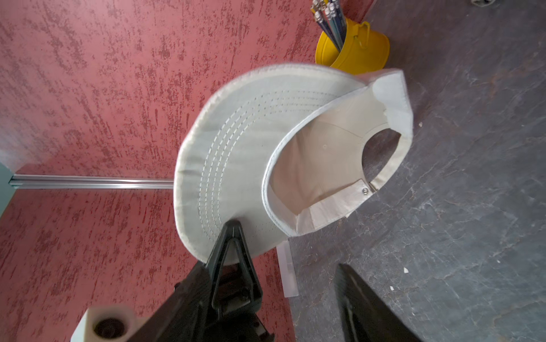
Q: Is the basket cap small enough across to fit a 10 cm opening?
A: no
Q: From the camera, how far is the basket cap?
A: roughly 15.8 cm
